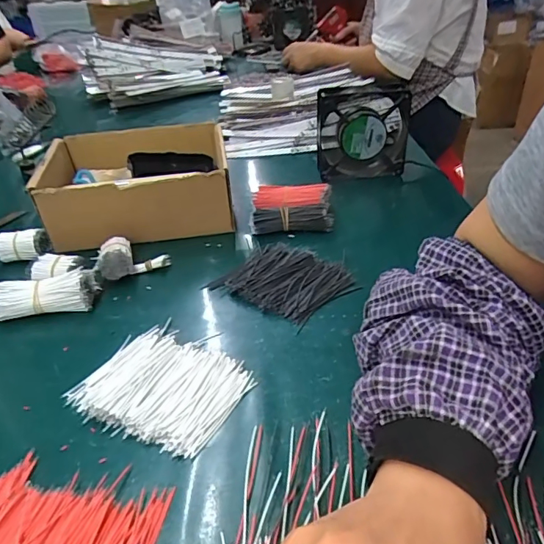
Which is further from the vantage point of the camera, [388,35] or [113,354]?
[388,35]

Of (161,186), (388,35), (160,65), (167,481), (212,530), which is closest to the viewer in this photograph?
(212,530)

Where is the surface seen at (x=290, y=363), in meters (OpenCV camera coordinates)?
(0.015, 0.076, 0.391)

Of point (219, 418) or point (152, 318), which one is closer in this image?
point (219, 418)

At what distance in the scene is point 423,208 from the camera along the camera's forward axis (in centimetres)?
67.3

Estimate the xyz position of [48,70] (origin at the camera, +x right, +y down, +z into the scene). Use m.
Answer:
(-0.905, -0.813, 1.889)

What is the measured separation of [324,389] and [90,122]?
3.436 ft

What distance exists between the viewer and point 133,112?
1.13m

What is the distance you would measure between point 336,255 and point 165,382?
228 mm

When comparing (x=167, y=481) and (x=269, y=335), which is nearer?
(x=167, y=481)

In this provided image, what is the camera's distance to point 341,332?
412 mm

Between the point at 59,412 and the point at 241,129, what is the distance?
574 mm

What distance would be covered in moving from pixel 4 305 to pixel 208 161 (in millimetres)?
309

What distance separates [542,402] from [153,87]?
106.1cm

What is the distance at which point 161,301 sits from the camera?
1.549ft

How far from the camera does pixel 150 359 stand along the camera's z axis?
0.39m

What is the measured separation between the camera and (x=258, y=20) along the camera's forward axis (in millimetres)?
1638

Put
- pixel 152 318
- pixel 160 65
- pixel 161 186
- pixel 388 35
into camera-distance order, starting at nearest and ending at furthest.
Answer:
pixel 152 318 → pixel 161 186 → pixel 388 35 → pixel 160 65

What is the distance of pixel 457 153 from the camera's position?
50.89 inches

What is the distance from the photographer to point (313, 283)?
465 millimetres

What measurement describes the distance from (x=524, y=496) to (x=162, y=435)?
0.23m

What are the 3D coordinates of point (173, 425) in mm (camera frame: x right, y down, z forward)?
(-70, 110, 336)

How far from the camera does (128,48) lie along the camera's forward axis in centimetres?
133.2
